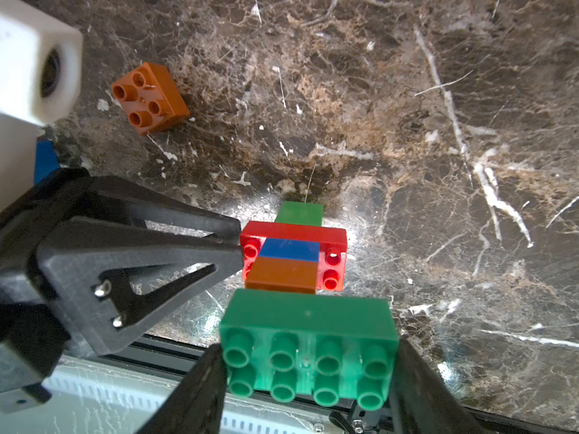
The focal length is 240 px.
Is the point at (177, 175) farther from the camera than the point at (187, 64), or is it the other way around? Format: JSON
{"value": "point at (177, 175)"}
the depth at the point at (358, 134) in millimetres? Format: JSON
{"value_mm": 168}
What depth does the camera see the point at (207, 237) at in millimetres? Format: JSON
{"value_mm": 168}
